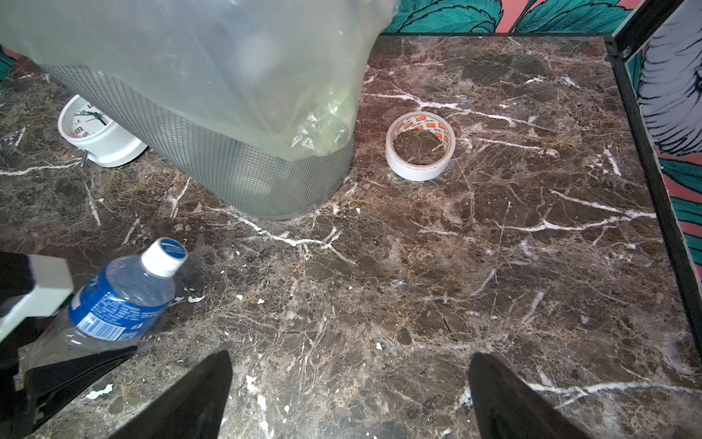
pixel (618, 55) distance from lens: 39.9cm
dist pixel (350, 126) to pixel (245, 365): 26.5cm
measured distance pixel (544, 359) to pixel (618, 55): 47.5cm
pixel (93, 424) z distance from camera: 27.2cm
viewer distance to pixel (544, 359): 25.6cm
